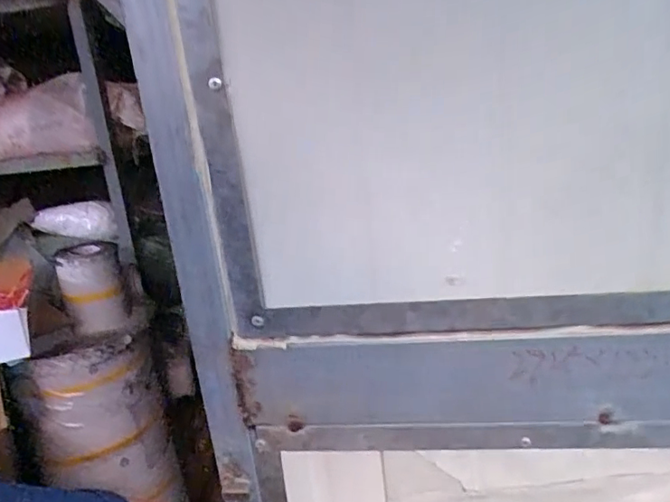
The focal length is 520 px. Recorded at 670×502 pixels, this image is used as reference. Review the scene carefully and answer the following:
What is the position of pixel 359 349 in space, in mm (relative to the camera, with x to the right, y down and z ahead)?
(20, 80, 420)

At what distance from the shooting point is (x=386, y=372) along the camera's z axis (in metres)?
0.424

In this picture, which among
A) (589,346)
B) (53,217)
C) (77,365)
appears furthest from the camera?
(53,217)

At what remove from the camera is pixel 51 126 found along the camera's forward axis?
1.423m

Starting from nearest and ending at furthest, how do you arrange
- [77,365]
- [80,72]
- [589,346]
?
[589,346] < [77,365] < [80,72]

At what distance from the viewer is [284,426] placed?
1.485 ft

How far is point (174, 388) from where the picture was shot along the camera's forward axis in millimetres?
1661

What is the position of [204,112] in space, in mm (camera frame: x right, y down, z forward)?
(-93, -100, 375)

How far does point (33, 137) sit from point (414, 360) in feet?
4.658

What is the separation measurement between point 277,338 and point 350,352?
0.061 meters

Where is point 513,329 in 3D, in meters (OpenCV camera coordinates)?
(0.136, 0.060, 0.398)

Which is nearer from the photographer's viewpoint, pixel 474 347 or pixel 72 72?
pixel 474 347

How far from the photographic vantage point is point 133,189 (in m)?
1.518

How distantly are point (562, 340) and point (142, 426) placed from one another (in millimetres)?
1301

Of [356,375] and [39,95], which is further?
[39,95]

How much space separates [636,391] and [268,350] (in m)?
0.289

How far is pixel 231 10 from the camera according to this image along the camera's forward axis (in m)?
0.338

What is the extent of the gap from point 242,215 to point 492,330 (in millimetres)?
209

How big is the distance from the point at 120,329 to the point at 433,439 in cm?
107.2

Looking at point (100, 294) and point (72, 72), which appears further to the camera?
point (72, 72)

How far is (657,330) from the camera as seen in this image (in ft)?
1.271

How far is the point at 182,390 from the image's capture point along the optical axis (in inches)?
66.40

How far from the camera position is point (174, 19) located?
0.355m
